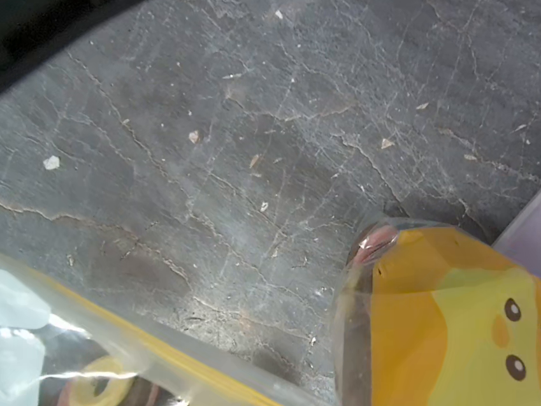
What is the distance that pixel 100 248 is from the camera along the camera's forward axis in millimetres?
240

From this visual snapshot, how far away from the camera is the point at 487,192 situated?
197mm

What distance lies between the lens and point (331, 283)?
0.21 m

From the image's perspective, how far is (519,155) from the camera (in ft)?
0.64

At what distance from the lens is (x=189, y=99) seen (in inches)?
9.04

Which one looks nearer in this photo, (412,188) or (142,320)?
(412,188)

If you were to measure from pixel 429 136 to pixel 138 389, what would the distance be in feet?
0.54

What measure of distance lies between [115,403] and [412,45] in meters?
0.19

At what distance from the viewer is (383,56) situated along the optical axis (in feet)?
0.69

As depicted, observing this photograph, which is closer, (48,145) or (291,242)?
(291,242)

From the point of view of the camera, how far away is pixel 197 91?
0.751 ft

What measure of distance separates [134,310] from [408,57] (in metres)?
0.18

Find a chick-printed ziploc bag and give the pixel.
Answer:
(469, 384)

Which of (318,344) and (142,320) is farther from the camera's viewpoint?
(142,320)

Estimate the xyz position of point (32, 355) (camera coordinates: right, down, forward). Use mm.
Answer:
(-82, 52, 170)

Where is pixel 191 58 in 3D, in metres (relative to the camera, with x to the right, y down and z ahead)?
(-0.035, -0.064, 0.229)

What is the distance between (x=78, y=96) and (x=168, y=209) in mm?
66

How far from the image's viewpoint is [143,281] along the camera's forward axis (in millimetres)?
235
